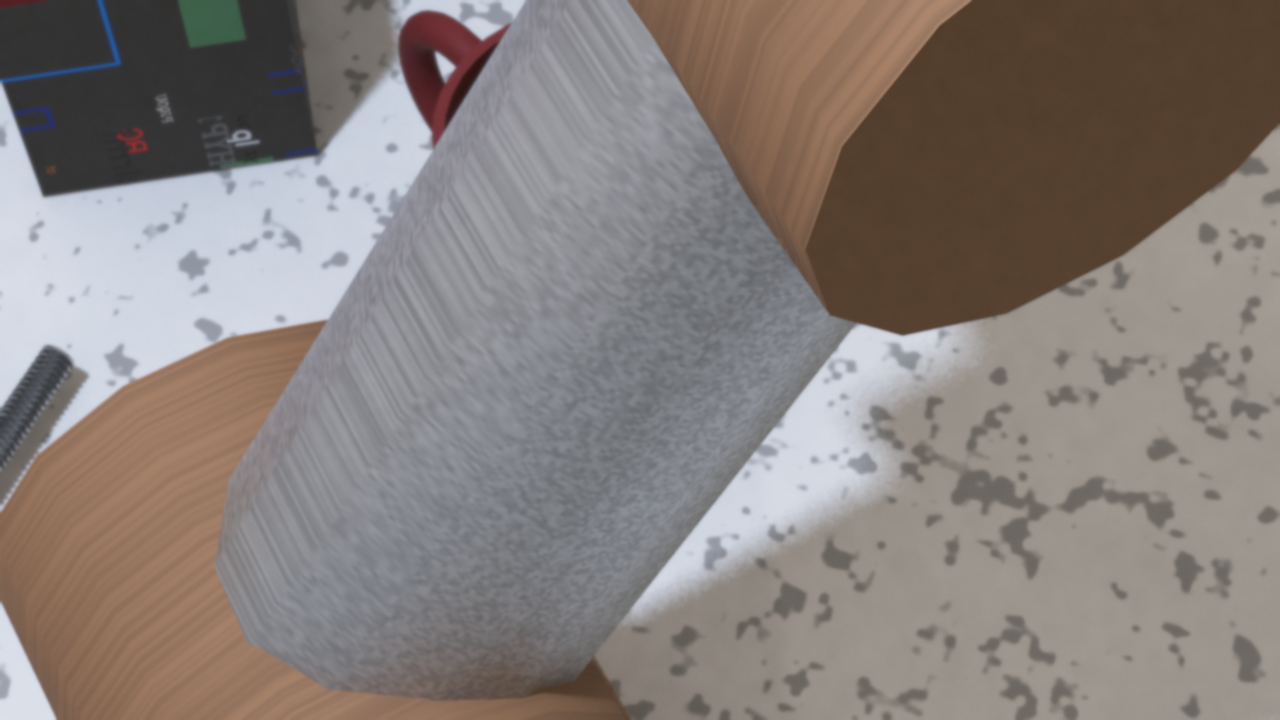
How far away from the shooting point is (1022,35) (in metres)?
0.35

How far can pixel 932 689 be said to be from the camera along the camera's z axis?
2.227ft

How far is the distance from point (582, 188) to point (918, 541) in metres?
0.31

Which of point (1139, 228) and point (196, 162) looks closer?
point (1139, 228)

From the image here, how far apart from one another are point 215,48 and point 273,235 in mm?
61

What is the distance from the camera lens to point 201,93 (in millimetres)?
731

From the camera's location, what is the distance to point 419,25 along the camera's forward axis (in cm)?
70.1

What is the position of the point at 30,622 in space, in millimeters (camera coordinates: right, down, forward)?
(-117, 51, 519)

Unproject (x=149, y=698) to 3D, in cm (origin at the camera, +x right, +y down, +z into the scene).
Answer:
(-8.9, 6.1, 48.8)

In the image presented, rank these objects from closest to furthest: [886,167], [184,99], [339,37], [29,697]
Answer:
[886,167]
[29,697]
[184,99]
[339,37]

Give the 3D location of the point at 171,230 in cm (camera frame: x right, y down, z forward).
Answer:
(-13.1, -3.6, 75.3)

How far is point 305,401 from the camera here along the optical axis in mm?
469

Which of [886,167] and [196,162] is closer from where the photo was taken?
[886,167]

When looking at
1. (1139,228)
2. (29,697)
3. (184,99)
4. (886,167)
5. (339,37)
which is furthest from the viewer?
(339,37)

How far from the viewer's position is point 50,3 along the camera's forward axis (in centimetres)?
68.9

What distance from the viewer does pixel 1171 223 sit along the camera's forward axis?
74.9cm

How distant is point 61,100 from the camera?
723 millimetres

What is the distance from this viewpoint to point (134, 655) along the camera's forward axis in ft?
1.61

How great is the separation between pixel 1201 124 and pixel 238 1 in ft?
1.17

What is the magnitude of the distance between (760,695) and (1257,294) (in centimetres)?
18.2

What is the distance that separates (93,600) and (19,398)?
0.22 metres

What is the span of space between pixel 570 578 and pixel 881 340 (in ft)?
0.94
